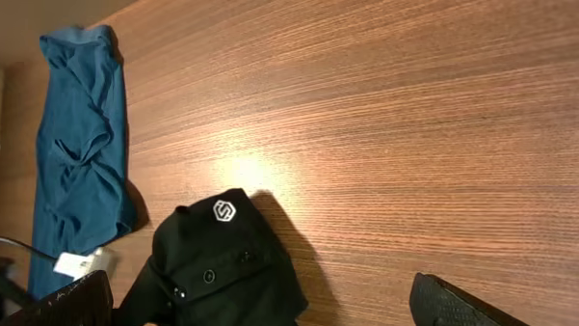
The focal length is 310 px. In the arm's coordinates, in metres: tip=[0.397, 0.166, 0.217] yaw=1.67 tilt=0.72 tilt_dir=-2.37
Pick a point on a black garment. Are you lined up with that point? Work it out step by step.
Black garment: pixel (216, 288)
Spot straight below the gripper: (383, 236)
Offset right in the image: about -0.107 m
Offset up in the image: about -0.038 m
Image right, in the arm's axes = (cos(yaw), sin(yaw)) = (cos(1.67), sin(1.67)) = (-0.099, 0.995)
Image up, in the arm's axes = (-sin(yaw), cos(yaw)) = (-0.995, -0.099)
Move = offset right * image right + offset up * image up = -0.107 * (-0.099, 0.995) + (-0.038) * (-0.995, -0.099) = (0.048, -0.103) m
Target = tip + move = (0.397, 0.166) + (0.048, -0.103) = (0.445, 0.063) m
Distance to move = sqrt(0.048^2 + (-0.103)^2) = 0.114 m
Lined up (within 0.02 m)? 0.114 >= 0.02, so no
